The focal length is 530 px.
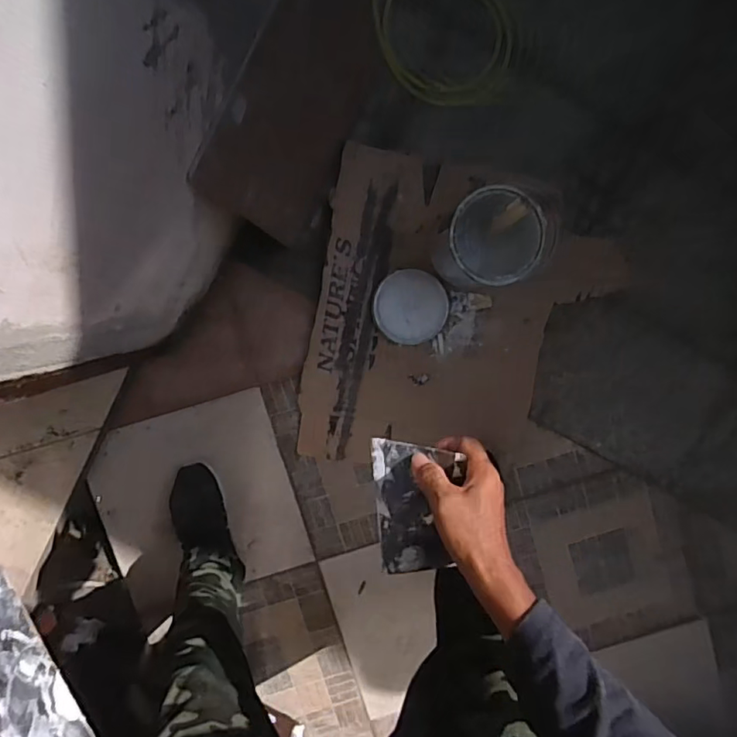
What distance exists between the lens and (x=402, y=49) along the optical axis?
42.93 inches

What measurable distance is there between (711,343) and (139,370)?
4.060 ft

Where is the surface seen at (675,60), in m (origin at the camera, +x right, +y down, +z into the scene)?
(0.679, -0.681, 1.177)

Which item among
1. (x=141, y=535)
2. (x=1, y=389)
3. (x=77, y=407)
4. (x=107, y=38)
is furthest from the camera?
(x=141, y=535)

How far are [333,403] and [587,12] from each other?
43.54 inches

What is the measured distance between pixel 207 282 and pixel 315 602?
76.1 centimetres

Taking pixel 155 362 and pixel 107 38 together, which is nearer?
pixel 107 38

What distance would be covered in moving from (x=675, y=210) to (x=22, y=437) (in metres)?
1.508

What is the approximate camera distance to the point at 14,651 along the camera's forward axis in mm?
336

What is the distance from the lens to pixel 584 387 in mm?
1221

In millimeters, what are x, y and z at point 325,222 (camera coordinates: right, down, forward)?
(-88, -297, 1083)

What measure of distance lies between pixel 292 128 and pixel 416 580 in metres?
0.981

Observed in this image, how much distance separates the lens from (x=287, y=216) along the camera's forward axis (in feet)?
3.407

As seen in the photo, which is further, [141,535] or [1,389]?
[141,535]

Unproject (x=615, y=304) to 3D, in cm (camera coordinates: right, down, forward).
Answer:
(54.5, -14.1, 117.2)

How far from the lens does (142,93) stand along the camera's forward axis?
0.486 m

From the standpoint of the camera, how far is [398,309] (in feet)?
3.716

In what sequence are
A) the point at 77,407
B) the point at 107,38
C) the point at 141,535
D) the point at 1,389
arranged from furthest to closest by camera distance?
the point at 141,535 > the point at 77,407 > the point at 1,389 > the point at 107,38

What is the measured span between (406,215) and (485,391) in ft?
1.371

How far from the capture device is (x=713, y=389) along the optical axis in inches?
48.14

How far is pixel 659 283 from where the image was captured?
1.242 m

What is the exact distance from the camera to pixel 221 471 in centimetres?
118.4

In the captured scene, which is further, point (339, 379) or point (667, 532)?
point (667, 532)
